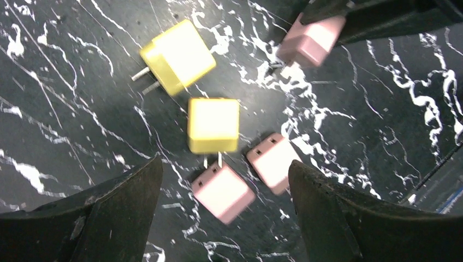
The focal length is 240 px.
> How far are the fingers' ends from the yellow plug at (176, 54)? I need it in cm. Answer in JSON.
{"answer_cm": 8.6}
> Would the hand remain short of the pink plug at (272, 155) following a 3 centimetres forward move along its axis? Answer in JSON.
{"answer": true}
> what's the side-to-side gap from the fingers to the pink plug at (272, 155)
I need it in cm. Answer in JSON. Positive means right.
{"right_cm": 4.4}
